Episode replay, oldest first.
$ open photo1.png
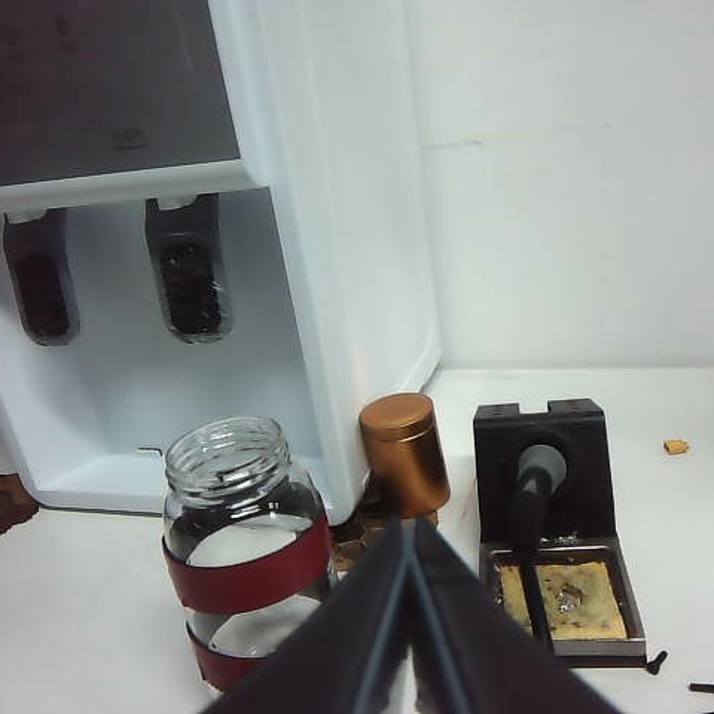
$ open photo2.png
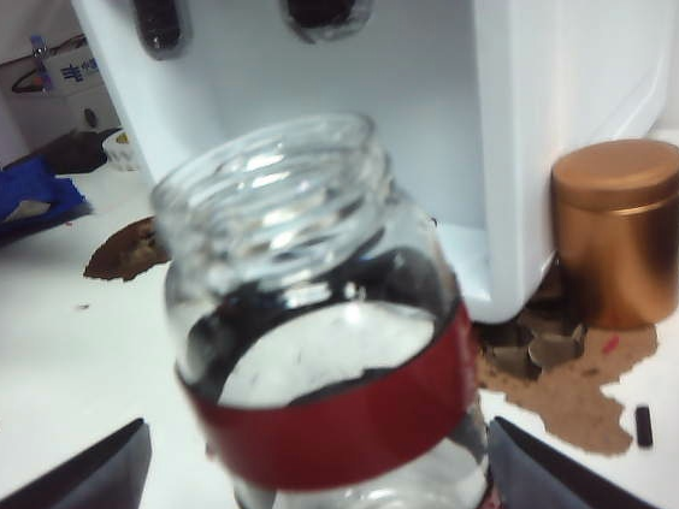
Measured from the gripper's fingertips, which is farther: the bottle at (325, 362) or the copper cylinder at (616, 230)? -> copper cylinder
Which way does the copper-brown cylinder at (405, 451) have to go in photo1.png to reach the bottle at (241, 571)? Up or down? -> down
